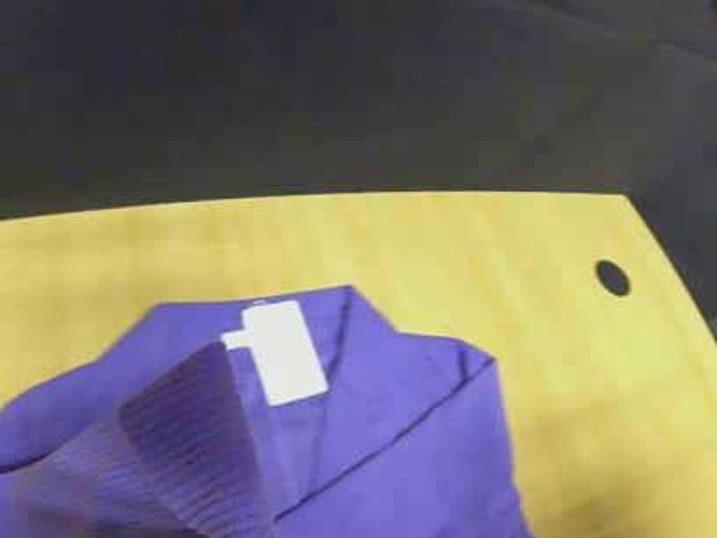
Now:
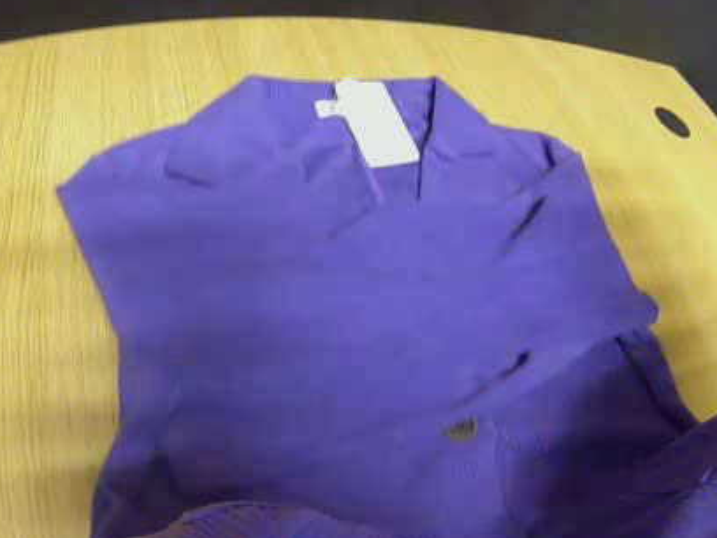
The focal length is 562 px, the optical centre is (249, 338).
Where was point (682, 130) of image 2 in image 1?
[622, 286]
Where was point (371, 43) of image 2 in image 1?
[293, 226]
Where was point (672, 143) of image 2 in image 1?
[607, 305]
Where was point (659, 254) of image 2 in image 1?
[572, 457]
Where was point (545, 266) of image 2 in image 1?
[425, 502]
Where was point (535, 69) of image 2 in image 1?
[466, 237]
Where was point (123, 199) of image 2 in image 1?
[25, 438]
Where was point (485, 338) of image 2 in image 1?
out of view
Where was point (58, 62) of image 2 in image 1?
out of view
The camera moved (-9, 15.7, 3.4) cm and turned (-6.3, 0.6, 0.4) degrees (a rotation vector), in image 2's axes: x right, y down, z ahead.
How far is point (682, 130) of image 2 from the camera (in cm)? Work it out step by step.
Match in image 1: (622, 286)
Lens distortion: too large to triangulate
Depth ≈ 50.3 cm
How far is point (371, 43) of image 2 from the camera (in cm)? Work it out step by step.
Match in image 1: (293, 226)
Lens distortion: too large to triangulate
Depth ≈ 48.3 cm
